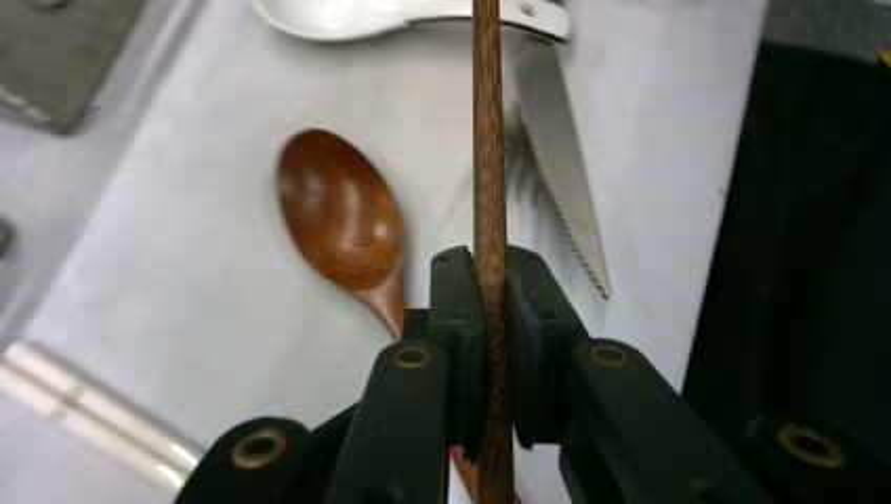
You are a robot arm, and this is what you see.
Query: Could you tell me the width of the serrated knife near (545, 110), in mm? Answer in JSON.
Result: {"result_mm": 17}
Query: How far off is the serrated knife near (545, 110) from whoever took this picture, in mm? Answer in JSON.
Result: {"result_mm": 179}
